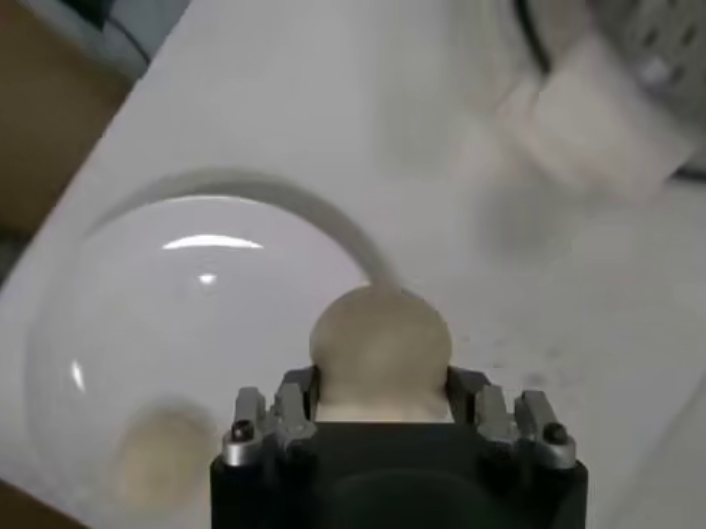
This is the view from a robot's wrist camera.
Relative to the camera, pixel (19,33) sits at a depth of one hundred eight centimetres.
The distance from the camera to pixel (19,28) is one hundred eight centimetres.
By my estimate, pixel (203,239) is forty centimetres from the camera.
The camera sees pixel (705,380) at a depth of forty-six centimetres.
The camera depth at pixel (207,26) is forty centimetres.
A string stretched from pixel (19,33) to pixel (203,239) would measure one hundred five centimetres.
In camera coordinates, pixel (597,358) has a depth of forty-five centimetres.
